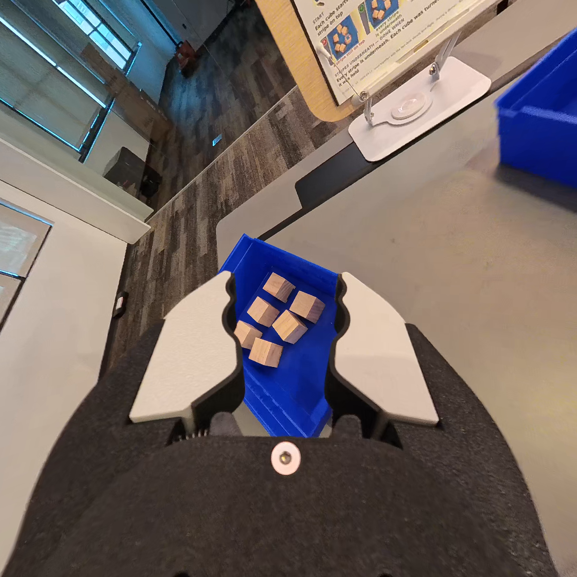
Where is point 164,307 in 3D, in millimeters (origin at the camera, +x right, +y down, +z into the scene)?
(-1099, 166, 2142)

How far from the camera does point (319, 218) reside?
51.9 cm

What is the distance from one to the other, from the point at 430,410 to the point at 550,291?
0.346 m

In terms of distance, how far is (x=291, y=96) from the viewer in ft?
7.660

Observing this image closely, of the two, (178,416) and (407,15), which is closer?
(178,416)

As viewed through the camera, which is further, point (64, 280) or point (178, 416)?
point (64, 280)

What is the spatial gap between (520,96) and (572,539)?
473 millimetres

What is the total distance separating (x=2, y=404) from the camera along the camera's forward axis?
5.544ft

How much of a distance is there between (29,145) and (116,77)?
2451mm

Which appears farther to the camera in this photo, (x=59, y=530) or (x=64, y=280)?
(x=64, y=280)

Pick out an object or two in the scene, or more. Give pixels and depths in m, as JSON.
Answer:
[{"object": "smooth grey-beige table", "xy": [437, 281], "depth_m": 0.350}, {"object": "printed instruction sheet", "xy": [368, 37], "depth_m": 0.343}, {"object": "large blue bin", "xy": [543, 125], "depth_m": 0.267}, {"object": "white metal stand", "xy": [418, 125], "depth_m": 0.465}, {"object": "small blue bin", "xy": [293, 384], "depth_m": 0.407}]

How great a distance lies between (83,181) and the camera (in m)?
2.578

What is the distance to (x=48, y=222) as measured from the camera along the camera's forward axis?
247.6 cm

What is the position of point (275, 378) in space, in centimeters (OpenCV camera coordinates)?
(-2.3, 15.9, 43.0)

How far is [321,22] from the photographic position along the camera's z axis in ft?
1.103

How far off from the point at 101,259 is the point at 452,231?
11.061 feet

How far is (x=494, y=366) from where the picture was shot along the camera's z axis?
28.2cm

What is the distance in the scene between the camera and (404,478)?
0.047m
